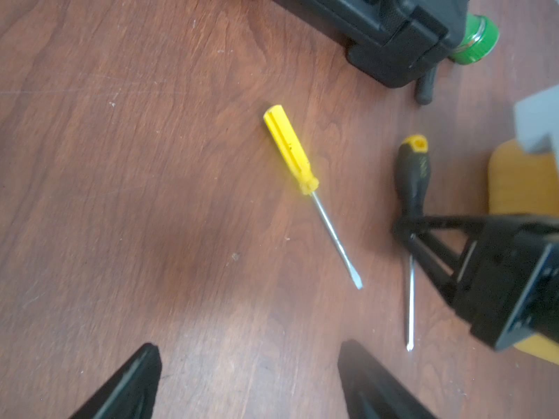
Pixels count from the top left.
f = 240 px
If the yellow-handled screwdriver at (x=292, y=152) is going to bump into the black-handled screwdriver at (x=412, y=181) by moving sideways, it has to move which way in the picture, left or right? right
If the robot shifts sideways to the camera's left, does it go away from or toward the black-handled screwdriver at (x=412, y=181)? away from
